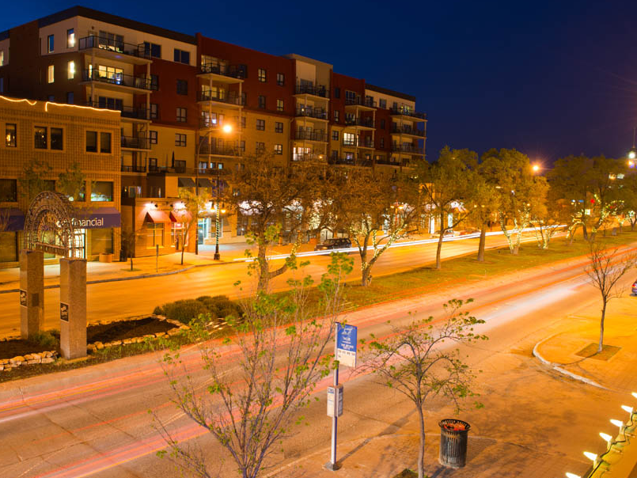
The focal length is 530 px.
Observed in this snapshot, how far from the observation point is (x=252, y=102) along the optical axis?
62.5 m

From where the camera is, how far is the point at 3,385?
13.8 metres

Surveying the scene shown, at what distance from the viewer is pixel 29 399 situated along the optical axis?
13710 mm

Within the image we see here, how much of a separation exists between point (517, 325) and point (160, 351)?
15.6 metres

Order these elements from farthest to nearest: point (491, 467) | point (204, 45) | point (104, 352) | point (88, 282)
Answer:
point (204, 45) > point (88, 282) > point (104, 352) > point (491, 467)

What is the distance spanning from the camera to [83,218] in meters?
36.7

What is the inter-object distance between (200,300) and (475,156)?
29324 mm

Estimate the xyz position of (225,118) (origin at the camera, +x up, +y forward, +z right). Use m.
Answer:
(13.46, 58.62, -10.32)

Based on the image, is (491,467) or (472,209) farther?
(472,209)

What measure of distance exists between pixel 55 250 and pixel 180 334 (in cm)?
492

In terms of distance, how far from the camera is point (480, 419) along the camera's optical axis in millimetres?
13403

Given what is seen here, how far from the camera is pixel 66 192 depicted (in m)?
34.1

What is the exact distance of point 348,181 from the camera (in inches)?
1057

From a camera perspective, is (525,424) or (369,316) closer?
(525,424)

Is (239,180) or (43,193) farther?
(239,180)

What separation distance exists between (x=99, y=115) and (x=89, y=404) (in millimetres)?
31734

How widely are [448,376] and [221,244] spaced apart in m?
41.5

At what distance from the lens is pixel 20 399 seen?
1361 centimetres

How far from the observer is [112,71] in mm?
47394

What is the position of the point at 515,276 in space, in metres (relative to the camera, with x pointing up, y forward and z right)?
(-2.71, 38.45, 14.25)

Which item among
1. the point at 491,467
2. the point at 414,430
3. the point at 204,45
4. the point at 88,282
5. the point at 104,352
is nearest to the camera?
the point at 491,467

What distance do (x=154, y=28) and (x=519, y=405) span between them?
1960 inches

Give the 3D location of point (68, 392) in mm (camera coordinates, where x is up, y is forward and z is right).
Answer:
(-4182, 14299, -6798)
